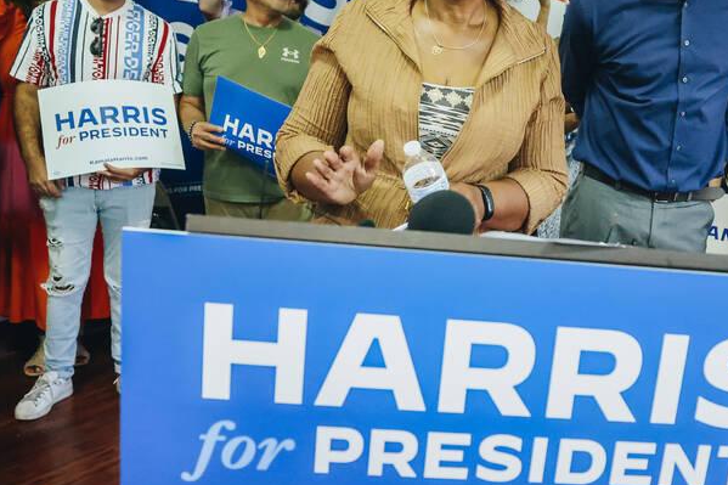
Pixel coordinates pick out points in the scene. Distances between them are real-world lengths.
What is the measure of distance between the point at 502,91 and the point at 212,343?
90 cm

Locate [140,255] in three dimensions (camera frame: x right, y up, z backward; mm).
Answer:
(-223, -13, -725)

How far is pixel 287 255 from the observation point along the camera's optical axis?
0.73 metres

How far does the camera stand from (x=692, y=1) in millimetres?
1812

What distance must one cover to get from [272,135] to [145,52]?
0.69 metres

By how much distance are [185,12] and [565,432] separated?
3.57 metres

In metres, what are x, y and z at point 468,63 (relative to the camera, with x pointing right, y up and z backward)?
(0.22, 0.37, -1.44)

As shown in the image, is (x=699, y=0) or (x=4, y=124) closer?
(x=699, y=0)

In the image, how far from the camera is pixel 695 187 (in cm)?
186

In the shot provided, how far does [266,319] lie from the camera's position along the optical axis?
29.4 inches

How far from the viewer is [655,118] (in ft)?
6.03

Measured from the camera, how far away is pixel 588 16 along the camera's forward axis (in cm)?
193

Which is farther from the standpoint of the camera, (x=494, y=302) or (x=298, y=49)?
(x=298, y=49)

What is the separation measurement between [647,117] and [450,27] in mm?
713

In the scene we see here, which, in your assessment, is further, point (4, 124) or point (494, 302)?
point (4, 124)

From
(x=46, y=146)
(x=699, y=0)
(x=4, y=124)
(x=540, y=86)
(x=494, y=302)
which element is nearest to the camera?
(x=494, y=302)

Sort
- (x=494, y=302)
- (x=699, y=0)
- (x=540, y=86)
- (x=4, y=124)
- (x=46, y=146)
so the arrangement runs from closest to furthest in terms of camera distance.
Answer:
1. (x=494, y=302)
2. (x=540, y=86)
3. (x=699, y=0)
4. (x=46, y=146)
5. (x=4, y=124)

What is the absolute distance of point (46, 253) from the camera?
3.31 metres

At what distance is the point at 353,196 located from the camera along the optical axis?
1124mm

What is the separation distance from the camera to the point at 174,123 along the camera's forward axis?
9.03ft

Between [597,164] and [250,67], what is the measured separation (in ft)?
5.23

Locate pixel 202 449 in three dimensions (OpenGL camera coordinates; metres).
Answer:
(-0.17, -0.22, -0.78)

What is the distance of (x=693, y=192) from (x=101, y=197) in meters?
2.18
